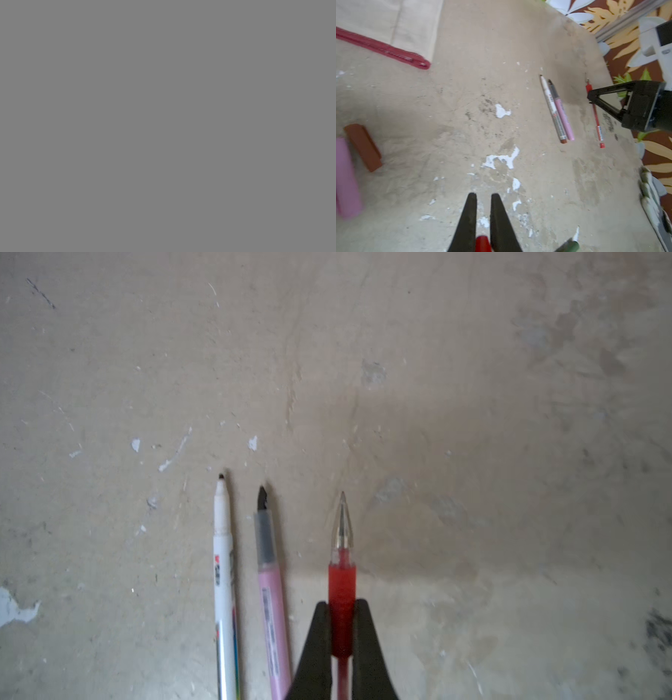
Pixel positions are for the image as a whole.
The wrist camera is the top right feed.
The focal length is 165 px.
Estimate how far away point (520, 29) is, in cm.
35.6
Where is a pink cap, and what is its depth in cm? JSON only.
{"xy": [340, 176], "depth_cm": 12.6}
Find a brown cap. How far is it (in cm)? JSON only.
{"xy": [363, 147], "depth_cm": 14.0}
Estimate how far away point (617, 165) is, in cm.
40.7
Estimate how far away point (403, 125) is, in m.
0.170
